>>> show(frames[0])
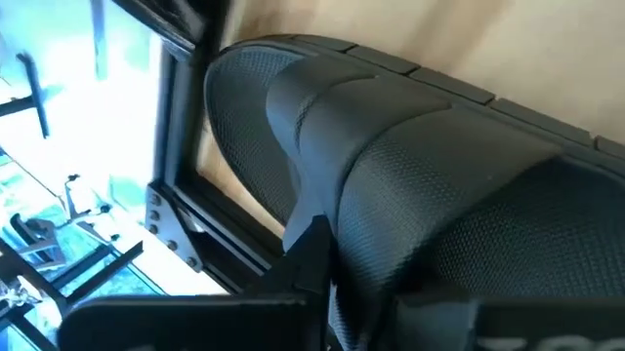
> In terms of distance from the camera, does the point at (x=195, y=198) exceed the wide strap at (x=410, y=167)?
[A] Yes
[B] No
[A] Yes
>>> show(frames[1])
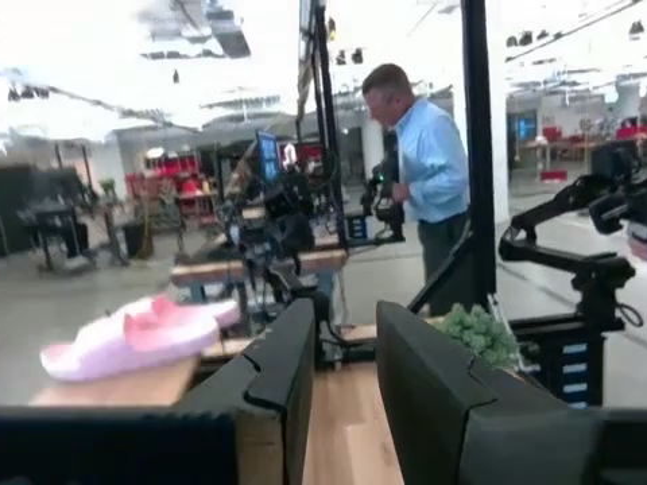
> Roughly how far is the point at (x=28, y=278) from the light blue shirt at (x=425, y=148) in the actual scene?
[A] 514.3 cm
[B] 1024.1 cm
[A] 514.3 cm
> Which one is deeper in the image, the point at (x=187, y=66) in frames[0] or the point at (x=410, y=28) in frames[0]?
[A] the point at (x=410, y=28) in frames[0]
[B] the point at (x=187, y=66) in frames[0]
[B] the point at (x=187, y=66) in frames[0]
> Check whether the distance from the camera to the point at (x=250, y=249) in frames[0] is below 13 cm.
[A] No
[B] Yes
[A] No
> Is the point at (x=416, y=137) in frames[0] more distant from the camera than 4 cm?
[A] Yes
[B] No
[A] Yes
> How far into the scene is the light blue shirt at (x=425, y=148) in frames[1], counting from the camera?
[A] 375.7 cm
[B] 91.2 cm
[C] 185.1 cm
[C] 185.1 cm
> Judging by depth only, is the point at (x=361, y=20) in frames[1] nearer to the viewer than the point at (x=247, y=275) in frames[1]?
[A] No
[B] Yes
[A] No
